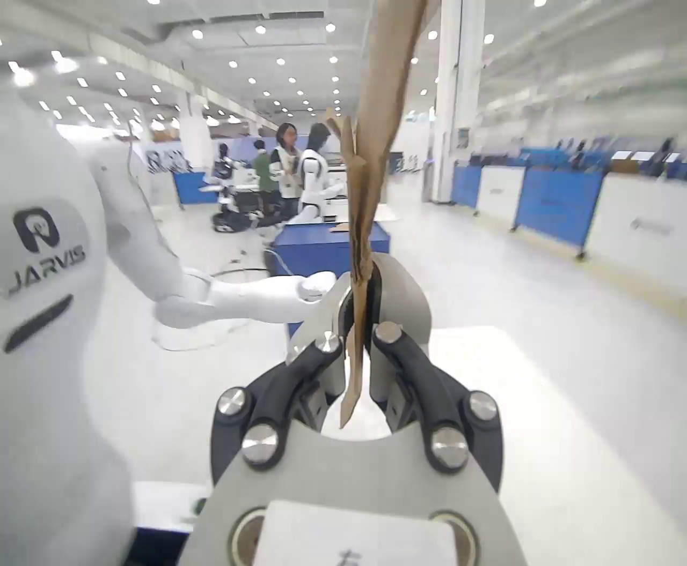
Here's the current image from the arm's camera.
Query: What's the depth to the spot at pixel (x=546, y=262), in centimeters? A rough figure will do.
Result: Approximately 331 cm
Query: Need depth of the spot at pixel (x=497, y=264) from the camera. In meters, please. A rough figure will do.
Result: Approximately 3.30 m
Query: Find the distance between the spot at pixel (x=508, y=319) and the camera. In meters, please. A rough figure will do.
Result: Approximately 2.21 m
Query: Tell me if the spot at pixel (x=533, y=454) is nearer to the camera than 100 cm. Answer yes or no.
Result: Yes
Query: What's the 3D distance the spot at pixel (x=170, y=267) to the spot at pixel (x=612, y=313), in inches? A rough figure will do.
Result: Approximately 125 in
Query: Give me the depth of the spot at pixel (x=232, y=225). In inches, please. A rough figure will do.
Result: Approximately 184 in
